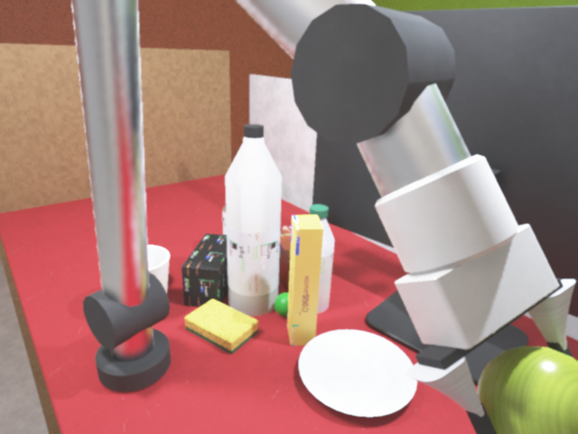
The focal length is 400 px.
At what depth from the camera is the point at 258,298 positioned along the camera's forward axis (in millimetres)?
667

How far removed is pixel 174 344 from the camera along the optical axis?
60.8 cm

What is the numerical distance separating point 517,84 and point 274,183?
34.3 cm

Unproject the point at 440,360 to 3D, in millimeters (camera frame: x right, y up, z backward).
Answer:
(79, -74, -208)

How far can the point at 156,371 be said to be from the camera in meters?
0.53

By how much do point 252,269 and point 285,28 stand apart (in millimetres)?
451

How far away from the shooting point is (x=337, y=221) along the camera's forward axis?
753 mm

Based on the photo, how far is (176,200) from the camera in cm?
117.0

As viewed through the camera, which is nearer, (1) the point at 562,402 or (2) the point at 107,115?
(1) the point at 562,402

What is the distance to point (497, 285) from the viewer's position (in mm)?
218

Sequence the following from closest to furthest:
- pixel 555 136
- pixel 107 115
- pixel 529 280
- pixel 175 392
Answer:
pixel 529 280
pixel 107 115
pixel 555 136
pixel 175 392

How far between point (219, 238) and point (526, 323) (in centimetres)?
56.6

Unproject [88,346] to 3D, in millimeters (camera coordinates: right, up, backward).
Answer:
(-298, -193, -596)

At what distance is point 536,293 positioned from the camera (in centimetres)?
22.6

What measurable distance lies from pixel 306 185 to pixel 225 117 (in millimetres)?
370

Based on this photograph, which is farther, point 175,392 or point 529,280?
point 175,392

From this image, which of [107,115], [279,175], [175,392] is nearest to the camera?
[107,115]

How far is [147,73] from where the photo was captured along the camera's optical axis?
1.15 metres

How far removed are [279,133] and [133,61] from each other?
3.136 feet

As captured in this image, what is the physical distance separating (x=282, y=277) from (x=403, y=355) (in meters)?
0.27

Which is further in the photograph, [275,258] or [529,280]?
[275,258]

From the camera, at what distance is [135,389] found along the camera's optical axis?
518mm

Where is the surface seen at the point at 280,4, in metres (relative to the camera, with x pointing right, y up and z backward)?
(-0.005, 0.126, -0.239)
